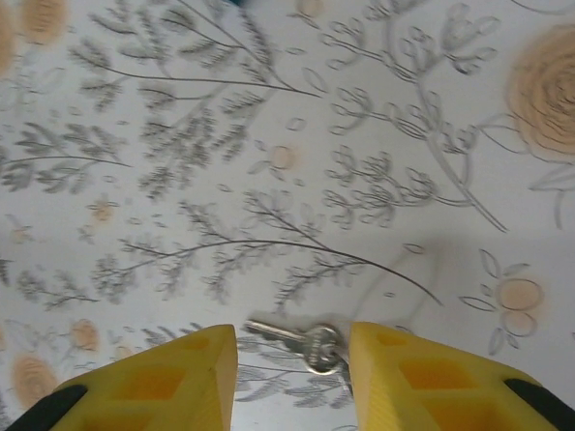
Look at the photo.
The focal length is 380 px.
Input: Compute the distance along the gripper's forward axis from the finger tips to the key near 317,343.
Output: 1.7 in
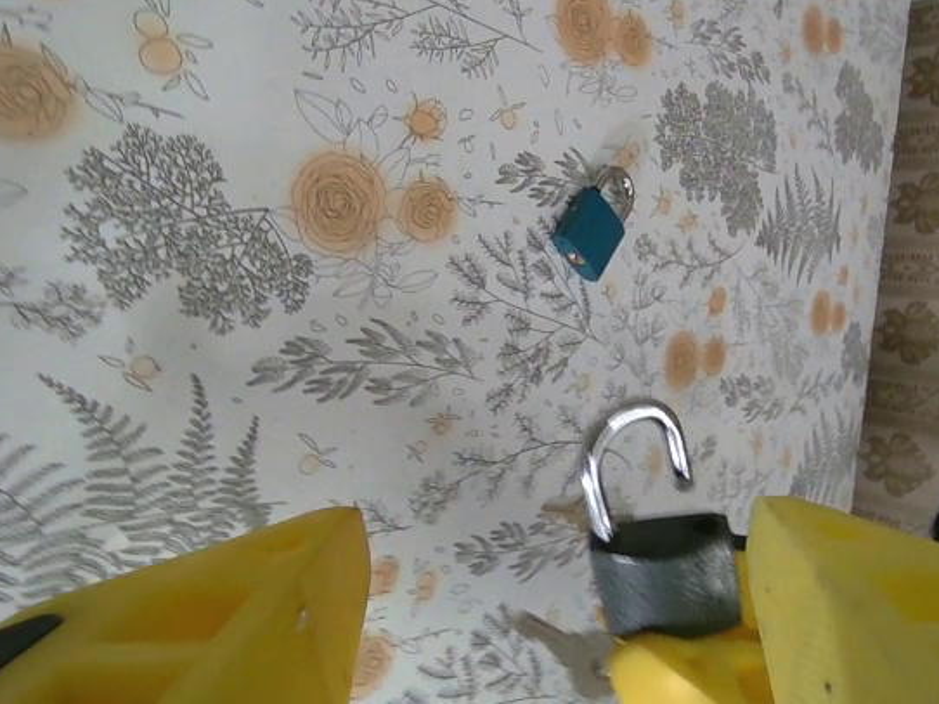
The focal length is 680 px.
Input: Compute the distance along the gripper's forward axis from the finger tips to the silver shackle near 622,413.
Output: 10.1 in
